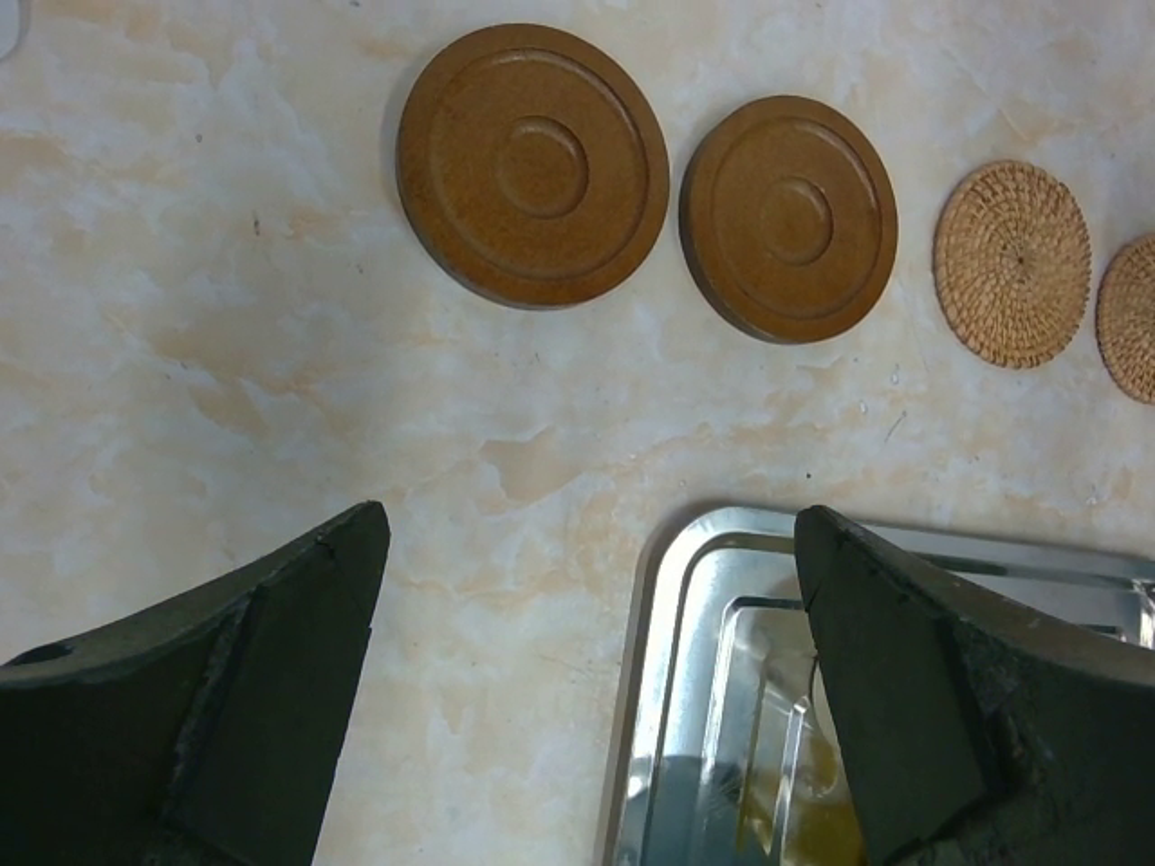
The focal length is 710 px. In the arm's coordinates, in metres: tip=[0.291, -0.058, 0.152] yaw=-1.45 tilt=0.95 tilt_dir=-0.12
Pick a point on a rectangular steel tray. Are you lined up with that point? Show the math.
Rectangular steel tray: pixel (715, 599)
Where the gripper would land if lowered straight down: (486, 495)
Error right in the picture: about 0.102 m
Error up in the picture: about -0.048 m
Picture right, in the arm's axes = (cos(yaw), sin(yaw)) = (cos(-1.45), sin(-1.45)) = (0.121, -0.993)
Picture up, in the arm's axes = (-sin(yaw), cos(yaw)) = (0.993, 0.121)
Move = error right * picture right + error up * picture up = 0.102 * (0.121, -0.993) + (-0.048) * (0.993, 0.121) = (-0.035, -0.107) m
Target = tip + move = (0.291, -0.058) + (-0.035, -0.107) = (0.256, -0.165) m
Length of the move = sqrt((-0.035)^2 + (-0.107)^2) = 0.113 m
Lined up (within 0.02 m)? 0.113 >= 0.02, so no
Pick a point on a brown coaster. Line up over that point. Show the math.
Brown coaster: pixel (531, 148)
Where the gripper would land if lowered straight down: (486, 495)
Error right in the picture: about 0.013 m
Error up in the picture: about 0.135 m
Picture right, in the arm's axes = (cos(yaw), sin(yaw)) = (cos(-1.45), sin(-1.45)) = (0.121, -0.993)
Picture up, in the arm's axes = (-sin(yaw), cos(yaw)) = (0.993, 0.121)
Move = error right * picture right + error up * picture up = 0.013 * (0.121, -0.993) + 0.135 * (0.993, 0.121) = (0.136, 0.003) m
Target = tip + move = (0.291, -0.058) + (0.136, 0.003) = (0.427, -0.055) m
Length of the move = sqrt(0.136^2 + 0.003^2) = 0.136 m
Lined up to begin with (within 0.02 m)? 0.136 >= 0.02, so no
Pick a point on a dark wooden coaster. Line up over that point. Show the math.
Dark wooden coaster: pixel (787, 197)
Where the gripper would land if lowered straight down: (486, 495)
Error right in the picture: about 0.132 m
Error up in the picture: about 0.132 m
Picture right, in the arm's axes = (cos(yaw), sin(yaw)) = (cos(-1.45), sin(-1.45)) = (0.121, -0.993)
Picture up, in the arm's axes = (-sin(yaw), cos(yaw)) = (0.993, 0.121)
Move = error right * picture right + error up * picture up = 0.132 * (0.121, -0.993) + 0.132 * (0.993, 0.121) = (0.147, -0.115) m
Target = tip + move = (0.291, -0.058) + (0.147, -0.115) = (0.438, -0.173) m
Length of the move = sqrt(0.147^2 + (-0.115)^2) = 0.187 m
Lined up to begin with (within 0.02 m)? 0.187 >= 0.02, so no
